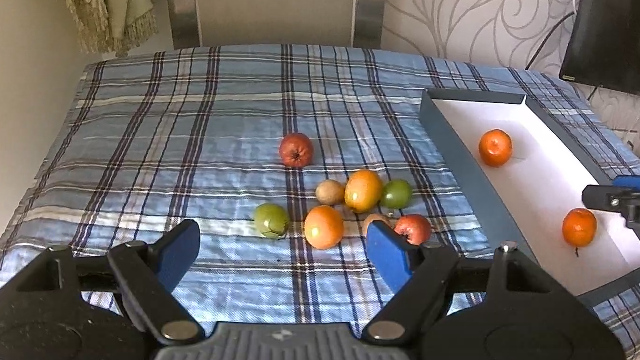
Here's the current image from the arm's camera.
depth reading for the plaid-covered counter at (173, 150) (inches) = 14.4
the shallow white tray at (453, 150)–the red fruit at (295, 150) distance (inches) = 6.3
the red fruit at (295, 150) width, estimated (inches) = 1.3
